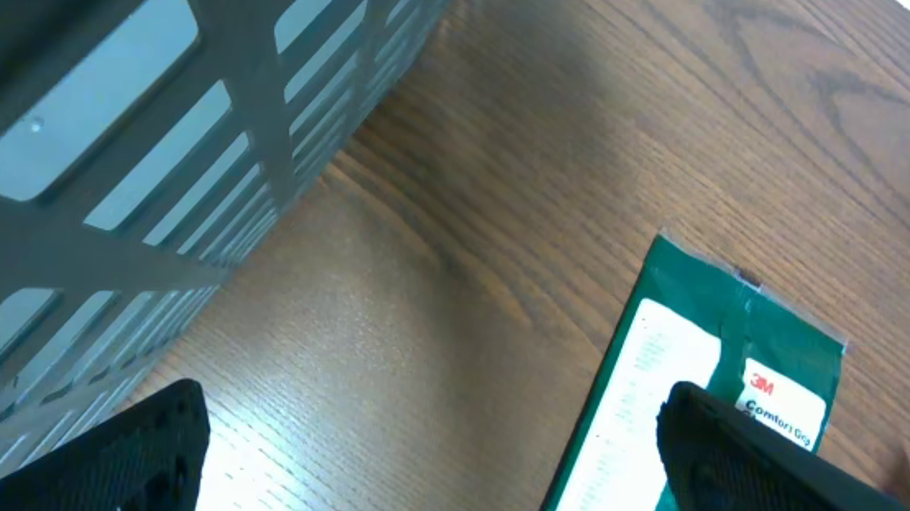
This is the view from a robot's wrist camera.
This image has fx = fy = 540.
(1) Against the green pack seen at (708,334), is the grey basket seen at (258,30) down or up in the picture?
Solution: Up
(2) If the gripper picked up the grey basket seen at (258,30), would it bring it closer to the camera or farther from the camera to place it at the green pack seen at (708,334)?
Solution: Farther
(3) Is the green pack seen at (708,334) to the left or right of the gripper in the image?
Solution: Right
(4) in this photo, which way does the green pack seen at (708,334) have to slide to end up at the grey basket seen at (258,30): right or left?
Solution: Left
